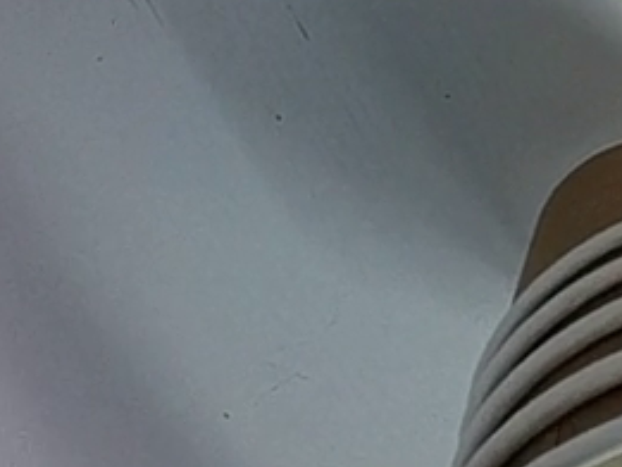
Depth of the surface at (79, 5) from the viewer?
9.0 inches
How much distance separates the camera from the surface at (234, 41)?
8.7 inches
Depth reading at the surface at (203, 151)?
9.3 inches
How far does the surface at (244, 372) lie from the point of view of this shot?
10.3 inches
